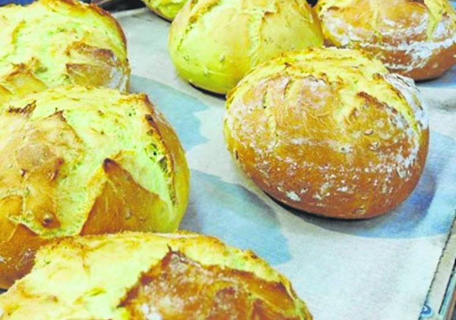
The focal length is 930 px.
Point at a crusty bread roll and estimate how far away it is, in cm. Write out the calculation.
Pixel: (328, 132)
Edges: (228, 105), (425, 156)
Apparent span = √((425 − 228)² + (156 − 105)²) = 203 px
Physical span ≈ 17.0 cm
Distance from the camera = focal length × physical span ÷ apparent span = 930 × 17.0 ÷ 203 = 77.9 cm
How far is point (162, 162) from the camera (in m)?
0.708
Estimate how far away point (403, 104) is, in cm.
78.3
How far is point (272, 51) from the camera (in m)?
0.891
